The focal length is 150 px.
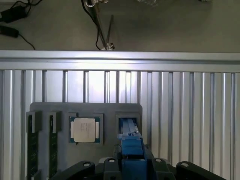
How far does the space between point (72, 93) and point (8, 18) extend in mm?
1230

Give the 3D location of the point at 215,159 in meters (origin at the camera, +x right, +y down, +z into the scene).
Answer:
(0.183, 0.128, 0.278)

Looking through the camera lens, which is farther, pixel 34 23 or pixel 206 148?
pixel 34 23

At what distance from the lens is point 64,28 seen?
1.128m

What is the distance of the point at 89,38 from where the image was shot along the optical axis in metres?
1.129

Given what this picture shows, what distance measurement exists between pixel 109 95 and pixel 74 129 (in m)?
0.087

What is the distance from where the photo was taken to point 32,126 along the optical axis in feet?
0.814

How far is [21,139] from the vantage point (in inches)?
10.78

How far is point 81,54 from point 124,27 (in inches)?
37.84

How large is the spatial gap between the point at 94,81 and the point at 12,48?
1178 mm

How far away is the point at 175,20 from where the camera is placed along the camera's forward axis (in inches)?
44.97

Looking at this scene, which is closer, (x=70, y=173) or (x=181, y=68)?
(x=70, y=173)

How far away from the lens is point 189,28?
114.1cm

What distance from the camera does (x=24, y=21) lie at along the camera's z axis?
3.668 feet

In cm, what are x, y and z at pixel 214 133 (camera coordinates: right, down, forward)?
(18.1, 7.9, 27.8)

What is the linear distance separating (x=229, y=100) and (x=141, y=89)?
0.560 feet

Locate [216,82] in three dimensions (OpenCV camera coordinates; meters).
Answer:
(0.186, -0.017, 0.281)

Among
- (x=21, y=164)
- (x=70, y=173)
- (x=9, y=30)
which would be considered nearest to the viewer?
(x=70, y=173)

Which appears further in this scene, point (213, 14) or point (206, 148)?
point (213, 14)

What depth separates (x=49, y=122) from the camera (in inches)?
9.60

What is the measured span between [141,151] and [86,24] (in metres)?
1.192

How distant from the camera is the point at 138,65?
279 mm

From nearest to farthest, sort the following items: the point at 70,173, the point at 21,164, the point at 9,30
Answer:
the point at 70,173
the point at 21,164
the point at 9,30
